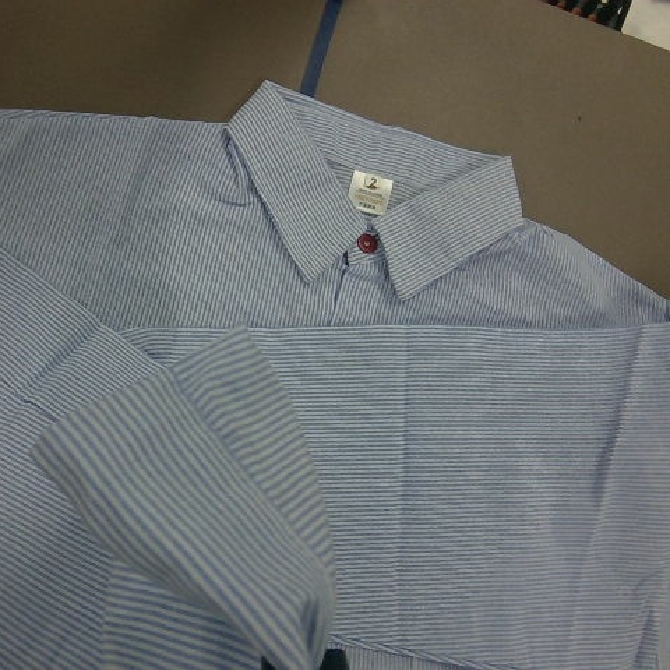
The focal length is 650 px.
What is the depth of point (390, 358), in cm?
38.1
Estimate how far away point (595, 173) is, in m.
0.436
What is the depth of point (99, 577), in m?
0.325
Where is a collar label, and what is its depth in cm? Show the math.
Pixel: (371, 189)
Edge pixels: (351, 188), (389, 198)
Size in the image = √((389 − 351)² + (198 − 188)²) = 39 px
Physical size ≈ 2.4 cm
Depth = focal length × physical size / size in the image = 650 × 2.4 / 39 = 40.0 cm
